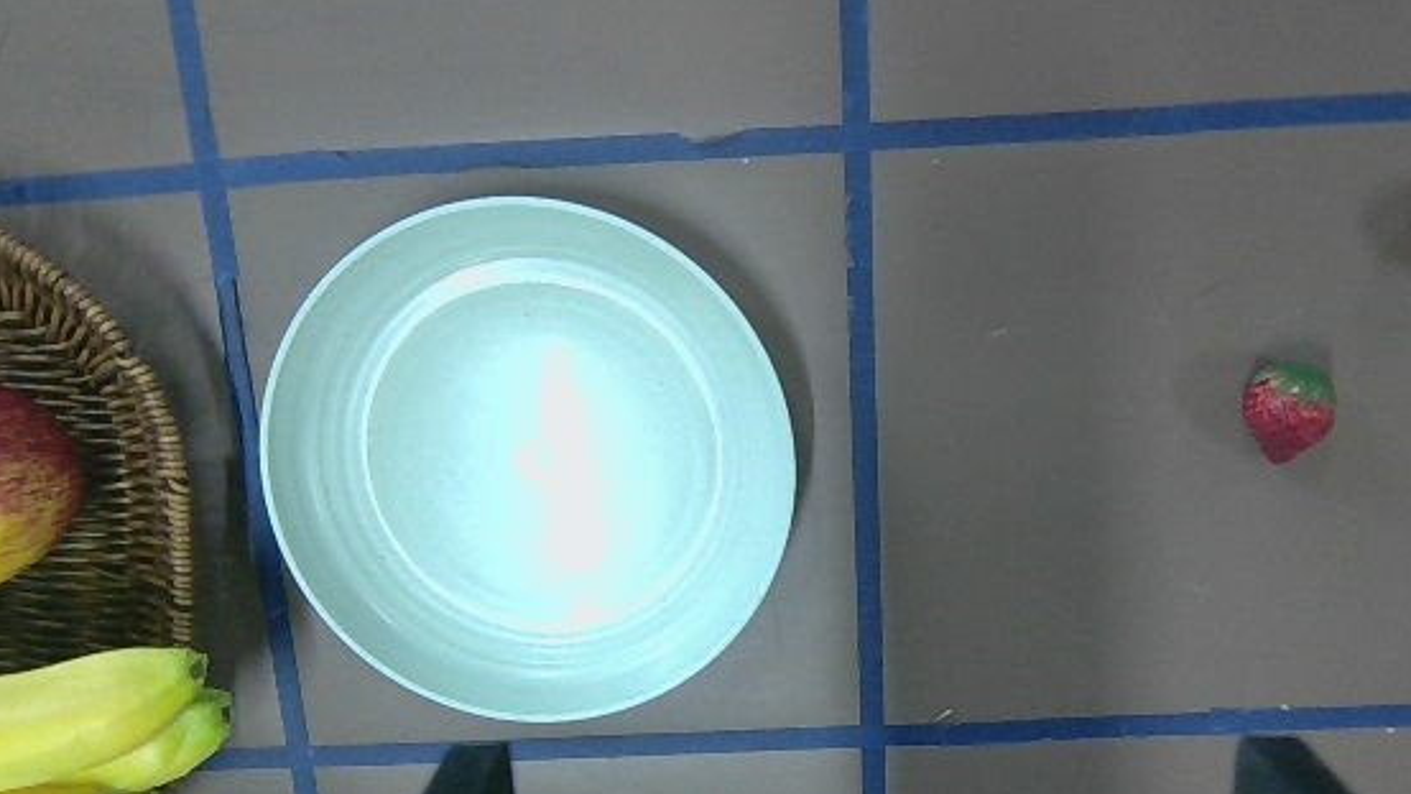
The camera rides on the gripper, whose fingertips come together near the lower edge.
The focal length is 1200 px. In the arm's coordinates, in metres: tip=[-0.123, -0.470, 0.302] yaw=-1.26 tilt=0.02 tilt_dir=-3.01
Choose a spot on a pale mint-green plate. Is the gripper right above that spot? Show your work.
Pale mint-green plate: at (529, 442)
Spot straight below the gripper: (837, 395)
Error right in the image: about -0.117 m
Error up in the image: about -0.016 m
Image right, in the arm's axes = (cos(yaw), sin(yaw)) = (cos(-1.26), sin(-1.26)) = (0.306, -0.952)
Image up, in the arm's axes = (-sin(yaw), cos(yaw)) = (0.952, 0.306)
Move = error right * image right + error up * image up = -0.117 * (0.306, -0.952) + (-0.016) * (0.952, 0.306) = (-0.051, 0.106) m
Goal = tip + move = (-0.123, -0.470) + (-0.051, 0.106) = (-0.174, -0.364) m
Distance to move = sqrt((-0.051)^2 + 0.106^2) = 0.118 m
Lined up (within 0.02 m)? 0.118 >= 0.02, so no
